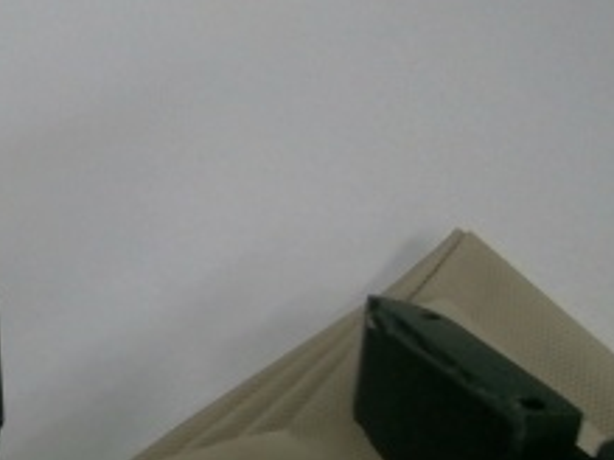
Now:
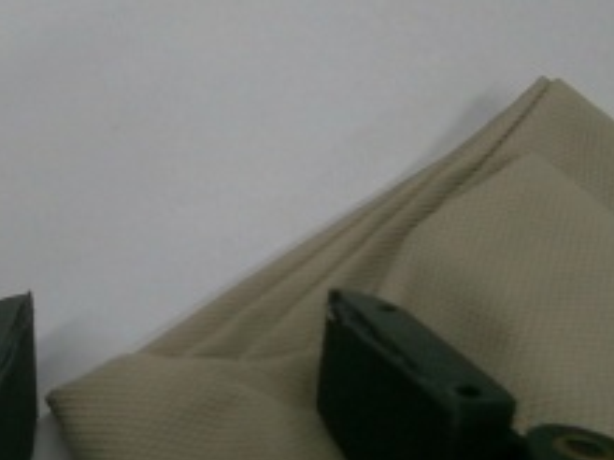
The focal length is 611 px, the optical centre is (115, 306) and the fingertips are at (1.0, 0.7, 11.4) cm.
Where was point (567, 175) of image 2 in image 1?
[474, 319]
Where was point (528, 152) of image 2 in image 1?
[443, 295]
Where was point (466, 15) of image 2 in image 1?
[398, 169]
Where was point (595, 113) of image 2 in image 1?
[499, 266]
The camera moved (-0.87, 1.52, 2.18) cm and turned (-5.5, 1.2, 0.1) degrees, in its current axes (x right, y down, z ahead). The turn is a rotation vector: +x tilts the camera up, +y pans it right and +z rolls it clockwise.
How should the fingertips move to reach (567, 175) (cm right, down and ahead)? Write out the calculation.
Match in image 1: (474, 319)
Lens distortion: small
Without the rotation = (474, 319) rotated by (5.5, -1.2, -0.1) degrees = (458, 260)
Shift in x = 458 − 567 = -109 px
Pixels from centre = 458 − 115 = 343 px
Depth = (focal length × move right − pixels from centre × move ahead) ÷ shift = (611 × (-0.87) − 343 × 2.18) ÷ (-109) = (-531.57 − 747.74) ÷ (-109) = -1279.31 ÷ (-109) = 11.7 cm
Right of the camera = (x − centre x) × depth ÷ focal length = (567 − 115) × 11.7 ÷ 611 = 8.7 cm
Down from the camera = (y − centre y) × depth ÷ focal length = (175 − 306) × 11.7 ÷ 611 = -2.5 cm
From the fingertips = (right, down, depth) − fingertips = (8.7, -2.5, 11.7) − (1.0, 0.7, 11.4) = (7.7, -3.2, 0.3) cm
Is that point where the fingertips would close? no
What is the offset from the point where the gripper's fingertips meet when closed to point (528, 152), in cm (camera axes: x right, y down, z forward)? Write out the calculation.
Match in image 1: (443, 295)
Lens distortion: small
Without the rotation = (443, 295) rotated by (5.5, -1.2, -0.1) degrees = (429, 236)
Shift in x = 429 − 528 = -99 px
Pixels from centre = 429 − 115 = 314 px
Depth = (focal length × move right − pixels from centre × move ahead) ÷ shift = (611 × (-0.87) − 314 × 2.18) ÷ (-99) = (-531.57 − 684.52) ÷ (-99) = -1216.09 ÷ (-99) = 12.3 cm
Right of the camera = (x − centre x) × depth ÷ focal length = (528 − 115) × 12.3 ÷ 611 = 8.3 cm
Down from the camera = (y − centre y) × depth ÷ focal length = (152 − 306) × 12.3 ÷ 611 = -3.1 cm
From the fingertips = (right, down, depth) − fingertips = (8.3, -3.1, 12.3) − (1.0, 0.7, 11.4) = (7.3, -3.8, 0.9) cm
Is that point where the fingertips would close? no
